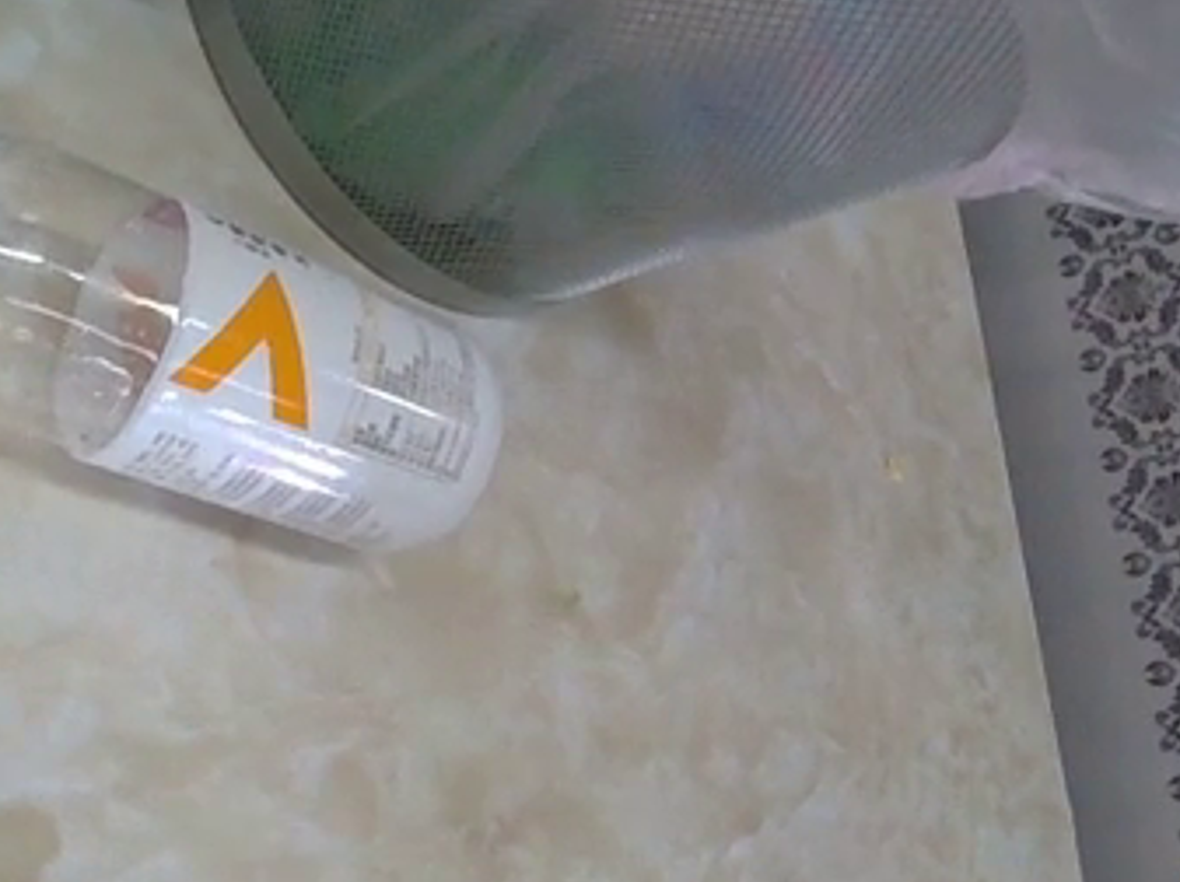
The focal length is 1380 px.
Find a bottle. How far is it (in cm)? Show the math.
Pixel: (36, 299)
Edge pixels: (63, 450), (160, 199)
Apparent size = sqrt((160 - 63)**2 + (450 - 199)**2) = 269 px
Actual size ~ 6.5 cm
Depth = focal length * actual size / apparent size = 1380 * 6.5 / 269 = 33.3 cm
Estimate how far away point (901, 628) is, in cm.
62.8
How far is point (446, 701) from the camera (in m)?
0.41
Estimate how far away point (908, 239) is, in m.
0.76
